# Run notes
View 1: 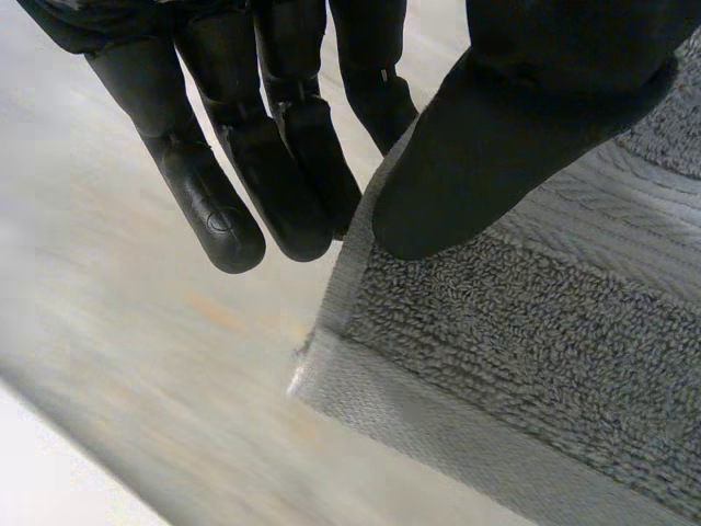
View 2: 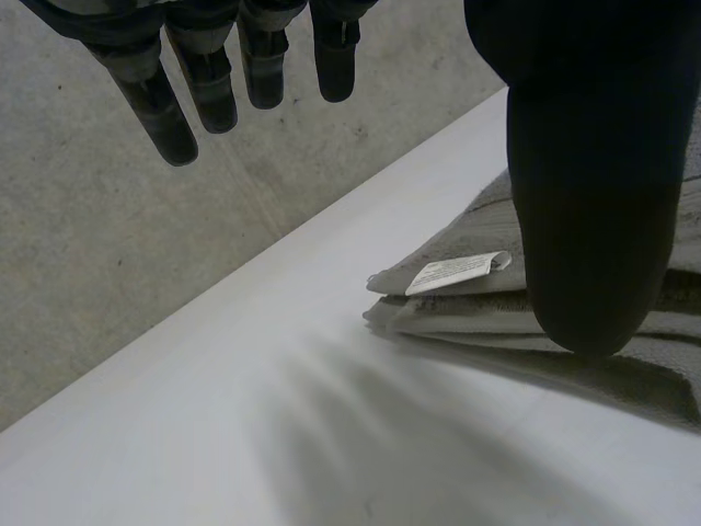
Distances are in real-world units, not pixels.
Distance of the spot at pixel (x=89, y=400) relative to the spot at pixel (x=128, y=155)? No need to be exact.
About 12 inches.
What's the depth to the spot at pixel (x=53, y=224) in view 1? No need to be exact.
About 17 inches.
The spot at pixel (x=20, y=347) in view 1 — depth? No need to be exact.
About 17 inches.
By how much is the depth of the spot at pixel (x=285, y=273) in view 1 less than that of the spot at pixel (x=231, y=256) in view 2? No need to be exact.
10 inches.
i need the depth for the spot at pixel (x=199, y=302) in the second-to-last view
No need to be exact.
About 16 inches.
